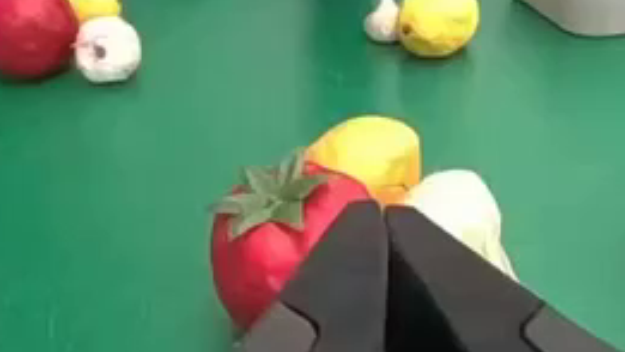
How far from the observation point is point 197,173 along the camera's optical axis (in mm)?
414

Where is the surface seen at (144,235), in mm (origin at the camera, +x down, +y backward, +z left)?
(28, -370, 79)

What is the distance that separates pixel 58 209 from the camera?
1.278ft

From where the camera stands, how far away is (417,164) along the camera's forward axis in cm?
36.0

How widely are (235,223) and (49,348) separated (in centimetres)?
9.6

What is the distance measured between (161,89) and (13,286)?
0.20 m

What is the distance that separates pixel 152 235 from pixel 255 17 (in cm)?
28.8

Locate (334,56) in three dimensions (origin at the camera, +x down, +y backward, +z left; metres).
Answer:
(-0.085, -0.540, -0.015)

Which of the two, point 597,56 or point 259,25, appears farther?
point 259,25

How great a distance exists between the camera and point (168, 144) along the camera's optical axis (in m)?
0.44

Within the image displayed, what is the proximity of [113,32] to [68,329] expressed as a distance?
24.3cm

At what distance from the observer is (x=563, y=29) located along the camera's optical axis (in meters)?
0.57

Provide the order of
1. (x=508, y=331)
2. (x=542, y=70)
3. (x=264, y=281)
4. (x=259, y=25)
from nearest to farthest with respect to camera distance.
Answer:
(x=508, y=331), (x=264, y=281), (x=542, y=70), (x=259, y=25)

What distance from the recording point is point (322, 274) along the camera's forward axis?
8.3 cm

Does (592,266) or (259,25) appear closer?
(592,266)

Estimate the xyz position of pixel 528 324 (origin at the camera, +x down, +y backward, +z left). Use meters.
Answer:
(0.013, -0.072, -0.020)

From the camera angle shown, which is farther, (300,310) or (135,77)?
(135,77)

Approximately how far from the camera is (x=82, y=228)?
375mm

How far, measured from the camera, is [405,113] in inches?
18.34

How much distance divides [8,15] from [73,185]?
151 mm

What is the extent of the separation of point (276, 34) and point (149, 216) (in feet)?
0.79

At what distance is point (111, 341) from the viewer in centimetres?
31.0

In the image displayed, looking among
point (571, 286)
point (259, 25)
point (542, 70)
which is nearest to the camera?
point (571, 286)
